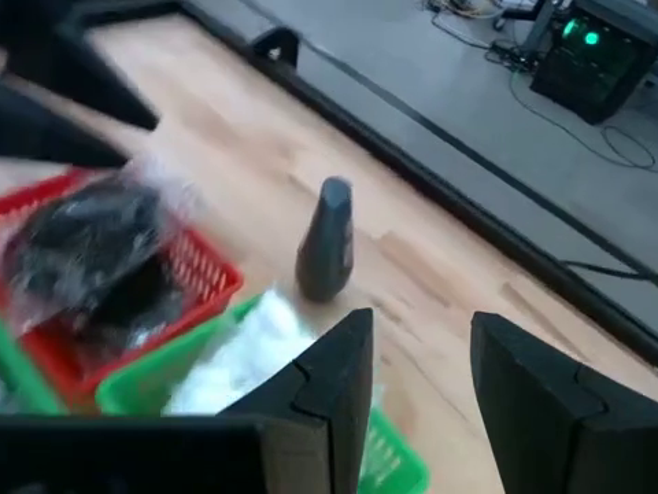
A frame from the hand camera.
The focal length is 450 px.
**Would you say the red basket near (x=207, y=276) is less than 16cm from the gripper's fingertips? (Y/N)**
N

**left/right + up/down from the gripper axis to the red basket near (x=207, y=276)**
12.5cm to the left / 6.6cm down

